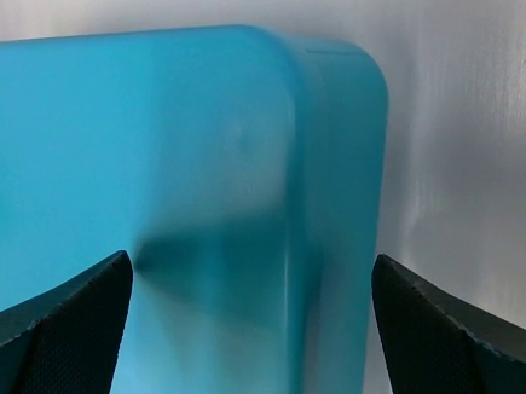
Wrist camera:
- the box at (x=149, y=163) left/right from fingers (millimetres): 30 to the left
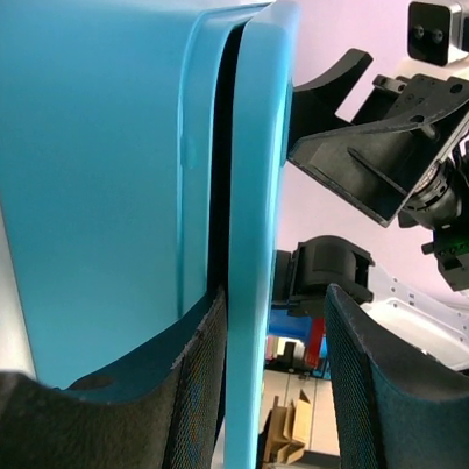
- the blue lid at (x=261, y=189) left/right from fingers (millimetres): 3 to the left
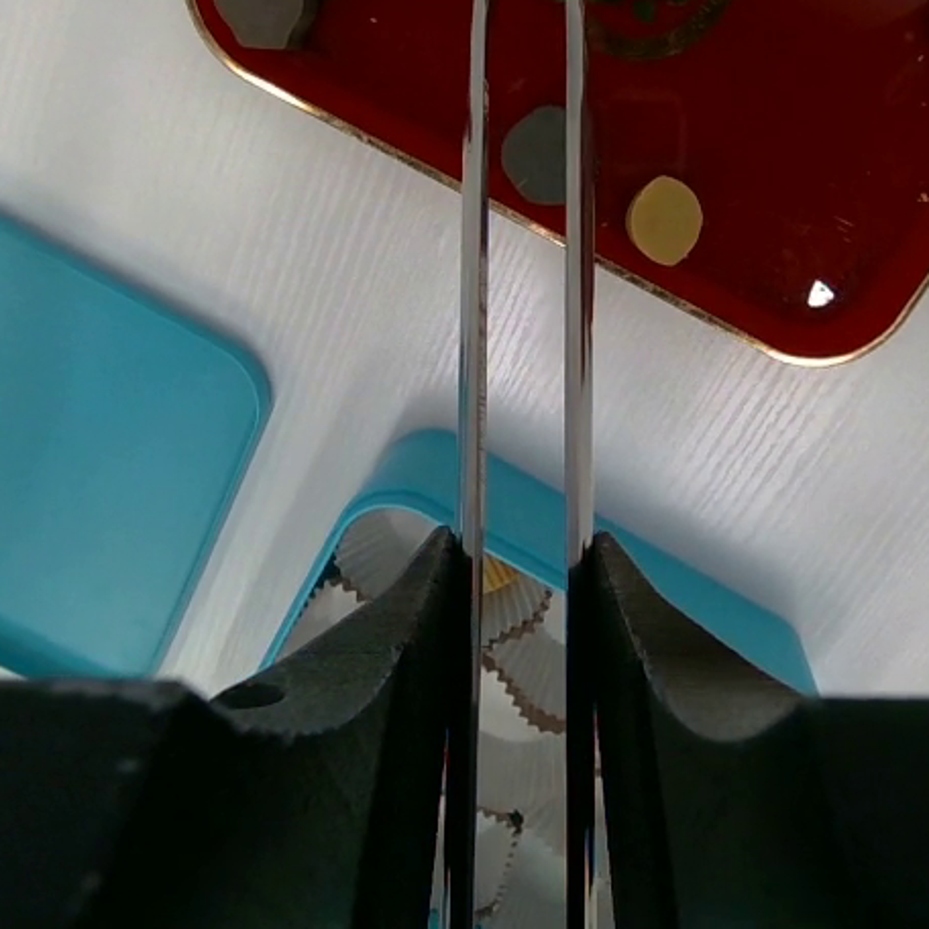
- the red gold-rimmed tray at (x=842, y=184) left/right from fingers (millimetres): 97 to the right
